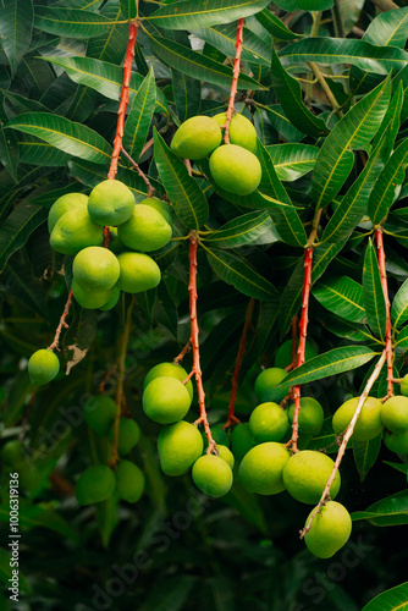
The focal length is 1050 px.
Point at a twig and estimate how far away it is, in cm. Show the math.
Location: (196, 341)
Endpoints: (191, 231), (208, 451)
Span in pixels = √((208 − 191)² + (451 − 231)²) = 221 px
True span ≈ 34.3 cm
Depth = focal length × true span ÷ span in pixels = 1050 × 34.3 ÷ 221 = 163.0 cm
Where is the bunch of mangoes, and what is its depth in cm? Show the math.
Location: (221, 155)
Endpoints: (183, 122), (260, 179)
Span in pixels = √((260 − 183)² + (179 − 122)²) = 96 px
True span ≈ 13.3 cm
Depth = focal length × true span ÷ span in pixels = 1050 × 13.3 ÷ 96 = 145.5 cm
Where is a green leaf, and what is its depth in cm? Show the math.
Location: (346, 142)
Endpoints: (314, 198), (389, 78)
Span in pixels = √((389 − 314)² + (198 − 78)²) = 142 px
True span ≈ 21.2 cm
Depth = focal length × true span ÷ span in pixels = 1050 × 21.2 ÷ 142 = 156.8 cm
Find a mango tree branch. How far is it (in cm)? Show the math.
Location: (345, 441)
Endpoints: (301, 537), (384, 351)
Span in pixels = √((384 − 301)² + (537 − 351)²) = 204 px
True span ≈ 26.0 cm
Depth = focal length × true span ÷ span in pixels = 1050 × 26.0 ÷ 204 = 133.8 cm
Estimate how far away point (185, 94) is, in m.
1.704
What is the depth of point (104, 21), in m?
1.658
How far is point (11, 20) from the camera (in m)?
1.658
